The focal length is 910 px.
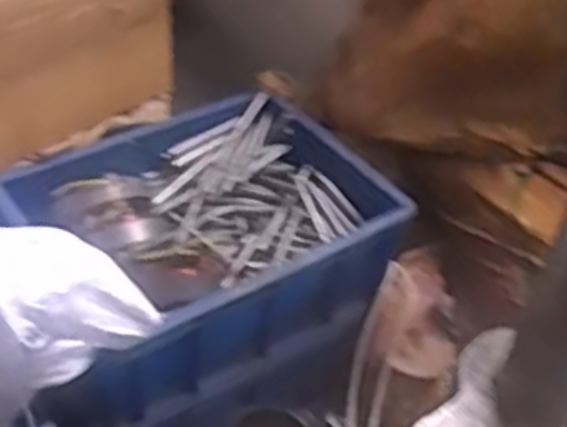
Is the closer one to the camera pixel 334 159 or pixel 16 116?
pixel 16 116

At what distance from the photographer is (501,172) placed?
1145mm

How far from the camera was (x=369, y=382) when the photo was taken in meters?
1.093

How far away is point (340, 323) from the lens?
3.584 feet

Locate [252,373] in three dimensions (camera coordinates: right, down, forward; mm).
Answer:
(-35, 183, 1038)

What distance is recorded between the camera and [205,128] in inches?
46.05

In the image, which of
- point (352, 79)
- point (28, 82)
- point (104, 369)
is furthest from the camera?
point (352, 79)

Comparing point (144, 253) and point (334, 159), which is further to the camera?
point (334, 159)

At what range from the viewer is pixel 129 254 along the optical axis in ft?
3.069

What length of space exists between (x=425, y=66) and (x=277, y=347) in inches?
15.58

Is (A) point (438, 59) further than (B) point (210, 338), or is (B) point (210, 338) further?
(A) point (438, 59)

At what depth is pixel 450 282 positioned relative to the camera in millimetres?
1158

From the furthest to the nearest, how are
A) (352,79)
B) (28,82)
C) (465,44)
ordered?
(352,79) → (465,44) → (28,82)

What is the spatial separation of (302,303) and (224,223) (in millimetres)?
154

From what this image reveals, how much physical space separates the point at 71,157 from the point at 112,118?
78 mm

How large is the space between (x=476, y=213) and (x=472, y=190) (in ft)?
0.099

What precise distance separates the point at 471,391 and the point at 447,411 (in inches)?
1.17

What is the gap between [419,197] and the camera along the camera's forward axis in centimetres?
117.9

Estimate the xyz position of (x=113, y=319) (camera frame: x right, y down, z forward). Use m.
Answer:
(-0.142, 0.088, 0.753)

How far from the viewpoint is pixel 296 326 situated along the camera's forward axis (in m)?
1.040

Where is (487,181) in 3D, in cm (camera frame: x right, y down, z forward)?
(25.6, -4.1, 114.8)

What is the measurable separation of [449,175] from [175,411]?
0.461 m

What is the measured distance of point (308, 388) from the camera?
1.132 m
